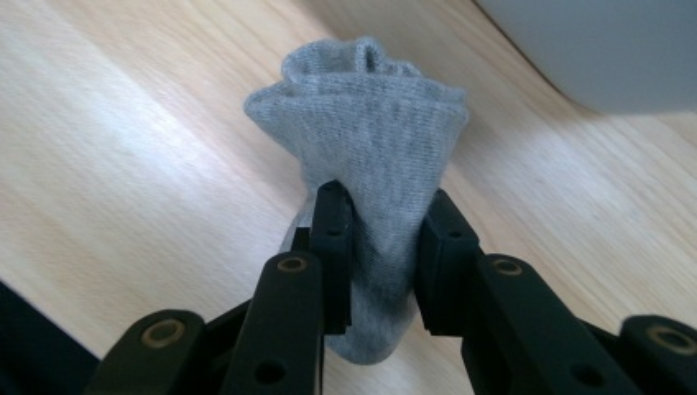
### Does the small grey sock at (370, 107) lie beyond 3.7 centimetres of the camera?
yes

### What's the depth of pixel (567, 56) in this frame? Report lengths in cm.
about 10.7 centimetres

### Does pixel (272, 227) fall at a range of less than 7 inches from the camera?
yes

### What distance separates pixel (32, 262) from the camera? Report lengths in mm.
about 136 millimetres

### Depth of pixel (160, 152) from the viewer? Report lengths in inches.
about 5.2 inches

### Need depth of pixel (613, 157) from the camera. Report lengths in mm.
about 133 millimetres

